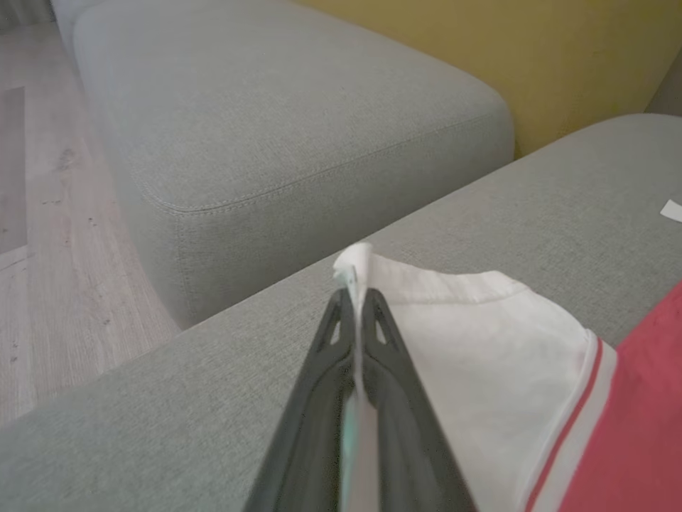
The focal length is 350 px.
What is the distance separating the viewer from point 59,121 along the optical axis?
49.34 inches

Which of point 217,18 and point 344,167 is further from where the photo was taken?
point 217,18

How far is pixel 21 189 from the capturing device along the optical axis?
0.968m

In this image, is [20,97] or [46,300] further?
[20,97]

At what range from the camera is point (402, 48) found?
671mm

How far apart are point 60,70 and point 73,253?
54.51 inches

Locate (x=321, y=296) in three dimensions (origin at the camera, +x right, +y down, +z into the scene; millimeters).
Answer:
(-12, 26, 224)

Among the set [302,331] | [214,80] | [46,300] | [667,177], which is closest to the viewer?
[302,331]

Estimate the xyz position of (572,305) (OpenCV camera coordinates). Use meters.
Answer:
(0.140, 0.030, 0.201)

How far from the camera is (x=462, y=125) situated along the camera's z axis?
48.8cm

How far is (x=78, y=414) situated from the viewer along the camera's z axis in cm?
18.4

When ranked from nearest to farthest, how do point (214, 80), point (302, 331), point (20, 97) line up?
point (302, 331) → point (214, 80) → point (20, 97)

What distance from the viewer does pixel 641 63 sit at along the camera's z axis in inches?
20.50

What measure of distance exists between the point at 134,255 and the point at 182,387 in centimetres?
69.7

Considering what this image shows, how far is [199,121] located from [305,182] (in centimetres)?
16.1

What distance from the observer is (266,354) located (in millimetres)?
194

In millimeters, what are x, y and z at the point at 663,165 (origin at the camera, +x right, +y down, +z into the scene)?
(326, -92, 329)

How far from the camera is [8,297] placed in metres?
0.701

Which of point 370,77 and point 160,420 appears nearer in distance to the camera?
point 160,420

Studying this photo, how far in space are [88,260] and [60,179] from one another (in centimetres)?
39.9

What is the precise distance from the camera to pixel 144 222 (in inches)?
15.46

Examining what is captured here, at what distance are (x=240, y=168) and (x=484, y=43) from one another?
0.482 m

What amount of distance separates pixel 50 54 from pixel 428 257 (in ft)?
8.017
